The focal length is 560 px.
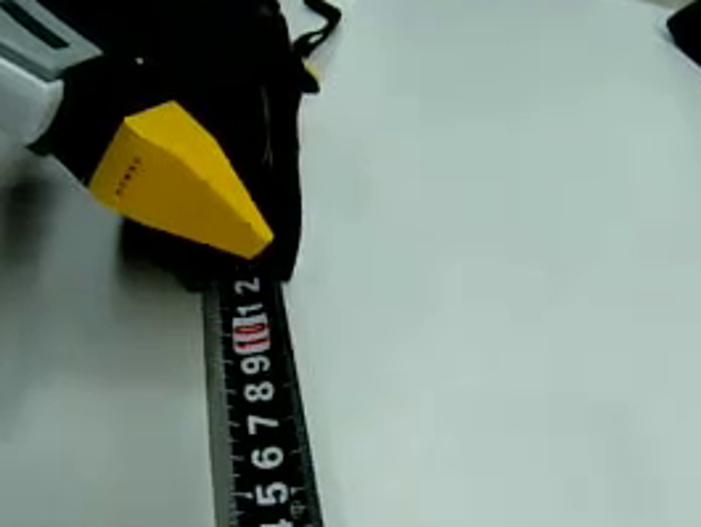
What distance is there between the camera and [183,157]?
0.14 m

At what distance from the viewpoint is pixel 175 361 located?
0.17 m

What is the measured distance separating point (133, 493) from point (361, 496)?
0.209ft

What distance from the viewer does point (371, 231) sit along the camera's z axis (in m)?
0.21

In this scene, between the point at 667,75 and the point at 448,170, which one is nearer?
the point at 448,170

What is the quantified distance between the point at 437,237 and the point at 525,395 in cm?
7.0

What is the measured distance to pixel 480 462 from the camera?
14.5cm

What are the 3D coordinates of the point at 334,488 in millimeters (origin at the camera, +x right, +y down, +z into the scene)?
(-4, 59, 140)

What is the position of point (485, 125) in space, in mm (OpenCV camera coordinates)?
(64, -68, 260)

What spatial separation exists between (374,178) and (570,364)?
108 millimetres

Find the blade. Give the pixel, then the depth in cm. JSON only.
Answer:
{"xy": [263, 456], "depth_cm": 12.3}

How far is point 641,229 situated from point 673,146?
8.7cm

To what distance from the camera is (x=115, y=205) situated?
14.9cm

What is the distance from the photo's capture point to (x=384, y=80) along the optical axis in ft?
0.95

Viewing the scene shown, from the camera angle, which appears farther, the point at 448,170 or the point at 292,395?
the point at 448,170

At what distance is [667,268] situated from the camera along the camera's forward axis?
0.20 meters

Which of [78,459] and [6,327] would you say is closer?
[78,459]

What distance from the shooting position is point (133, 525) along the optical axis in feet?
0.43
